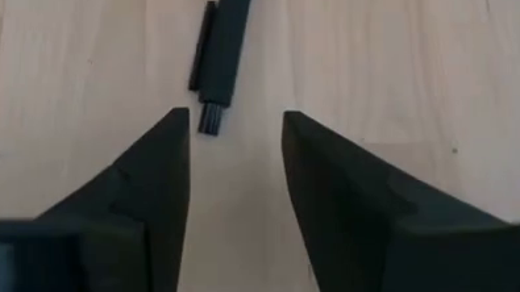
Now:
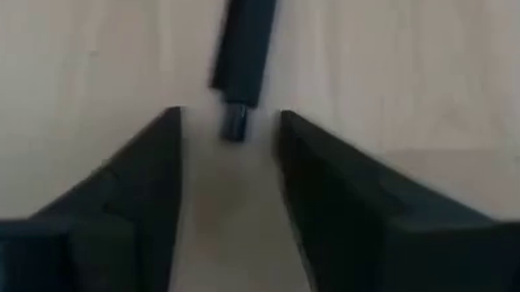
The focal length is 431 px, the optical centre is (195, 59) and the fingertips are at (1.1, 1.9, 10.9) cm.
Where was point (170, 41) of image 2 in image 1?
[155, 50]
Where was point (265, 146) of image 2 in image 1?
[235, 141]
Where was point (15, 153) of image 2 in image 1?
[24, 146]
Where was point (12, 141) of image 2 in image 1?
[22, 136]
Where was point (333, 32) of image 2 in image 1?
[296, 41]
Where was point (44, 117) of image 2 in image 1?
[49, 116]
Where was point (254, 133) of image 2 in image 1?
[226, 131]
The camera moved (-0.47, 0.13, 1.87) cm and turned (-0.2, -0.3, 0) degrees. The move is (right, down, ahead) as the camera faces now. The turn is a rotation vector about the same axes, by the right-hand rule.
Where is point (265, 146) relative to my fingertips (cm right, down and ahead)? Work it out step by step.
Match in image 1: (235, 141)
Lens distortion: small
Without the rotation = (235, 141) rotated by (0.2, 0.3, 0) degrees = (237, 139)
Parallax in x = 237 - 265 = -28 px
Pixels from centre = 237 - 195 = 42 px
Depth = (focal length * move right - pixels from centre * move ahead) / parallax = (431 * (-0.47) - 42 * 1.87) / (-28) = (-202.57 - 78.54) / (-28) = -281.11 / (-28) = 10.0 cm
Right of the camera = (x - centre x) * depth / focal length = (265 - 195) * 10.0 / 431 = 1.6 cm
Down from the camera = (y - centre y) * depth / focal length = (146 - 59) * 10.0 / 431 = 2.0 cm
From the fingertips = (right, down, depth) - fingertips = (1.6, 2.0, 10.0) - (1.1, 1.9, 10.9) = (0.5, 0.1, -0.9) cm
Would closing now pinch that exact spot? yes
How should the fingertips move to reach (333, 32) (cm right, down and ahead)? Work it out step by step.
Match in image 1: (296, 41)
Lens distortion: small
Without the rotation = (296, 41) rotated by (0.2, 0.3, 0) degrees = (298, 39)
Parallax in x = 298 - 333 = -35 px
Pixels from centre = 298 - 195 = 103 px
Depth = (focal length * move right - pixels from centre * move ahead) / parallax = (431 * (-0.47) - 103 * 1.87) / (-35) = (-202.57 - 192.61) / (-35) = -395.18 / (-35) = 11.3 cm
Right of the camera = (x - centre x) * depth / focal length = (333 - 195) * 11.3 / 431 = 3.6 cm
Down from the camera = (y - centre y) * depth / focal length = (32 - 59) * 11.3 / 431 = -0.7 cm
From the fingertips = (right, down, depth) - fingertips = (3.6, -0.7, 11.3) - (1.1, 1.9, 10.9) = (2.5, -2.6, 0.4) cm
Would closing now pinch that exact spot? no
